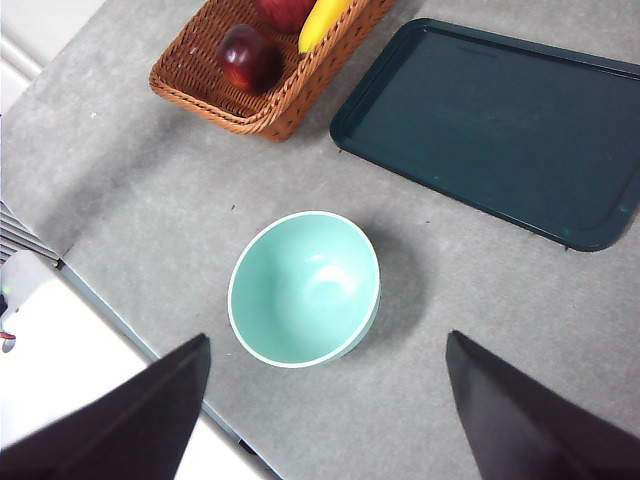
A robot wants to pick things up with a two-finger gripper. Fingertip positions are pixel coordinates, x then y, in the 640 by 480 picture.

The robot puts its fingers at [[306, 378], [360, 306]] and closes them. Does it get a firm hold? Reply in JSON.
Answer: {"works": false, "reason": "finger_hits_object"}

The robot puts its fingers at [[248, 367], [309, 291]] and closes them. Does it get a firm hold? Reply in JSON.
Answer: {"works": true}

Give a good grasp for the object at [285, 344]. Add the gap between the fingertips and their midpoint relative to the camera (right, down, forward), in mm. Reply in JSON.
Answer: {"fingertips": [[252, 363], [306, 296]], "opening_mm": 64, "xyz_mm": [-37, 69, 343]}

